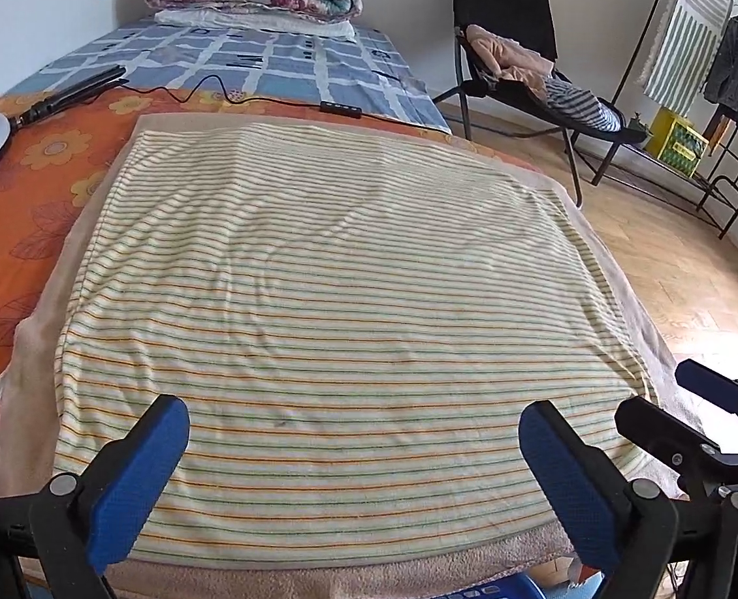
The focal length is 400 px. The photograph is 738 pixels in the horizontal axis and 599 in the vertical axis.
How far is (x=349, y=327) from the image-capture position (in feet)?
0.992

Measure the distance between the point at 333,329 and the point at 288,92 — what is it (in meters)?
0.579

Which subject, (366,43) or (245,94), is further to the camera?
(366,43)

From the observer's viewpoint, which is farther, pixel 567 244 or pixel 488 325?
pixel 567 244

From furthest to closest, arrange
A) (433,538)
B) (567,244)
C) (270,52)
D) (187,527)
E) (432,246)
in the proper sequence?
(270,52) → (567,244) → (432,246) → (433,538) → (187,527)

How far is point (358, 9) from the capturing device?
1077 mm

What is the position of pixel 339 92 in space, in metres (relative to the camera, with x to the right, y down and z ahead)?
(-0.056, -0.420, 0.739)

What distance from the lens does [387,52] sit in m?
1.165

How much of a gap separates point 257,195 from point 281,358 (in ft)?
0.608

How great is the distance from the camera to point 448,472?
0.246m

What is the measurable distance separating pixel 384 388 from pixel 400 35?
178.7 centimetres

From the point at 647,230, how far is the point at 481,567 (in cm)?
186.6

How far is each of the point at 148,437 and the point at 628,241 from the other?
5.620ft

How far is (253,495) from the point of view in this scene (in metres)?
0.205

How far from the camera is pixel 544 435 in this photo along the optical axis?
0.317 ft

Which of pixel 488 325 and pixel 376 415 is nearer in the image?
pixel 376 415

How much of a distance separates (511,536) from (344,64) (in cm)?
102.1

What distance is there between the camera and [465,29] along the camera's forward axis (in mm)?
1284

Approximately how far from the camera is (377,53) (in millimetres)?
1104

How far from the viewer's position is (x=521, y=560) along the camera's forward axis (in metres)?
0.218

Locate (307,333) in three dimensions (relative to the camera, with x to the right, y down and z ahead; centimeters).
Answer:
(-4.4, 2.4, 29.0)

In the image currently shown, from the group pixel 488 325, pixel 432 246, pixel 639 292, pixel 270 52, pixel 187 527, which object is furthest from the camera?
pixel 639 292

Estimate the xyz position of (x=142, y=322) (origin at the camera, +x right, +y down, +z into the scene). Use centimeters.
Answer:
(-15.7, 1.7, 24.8)
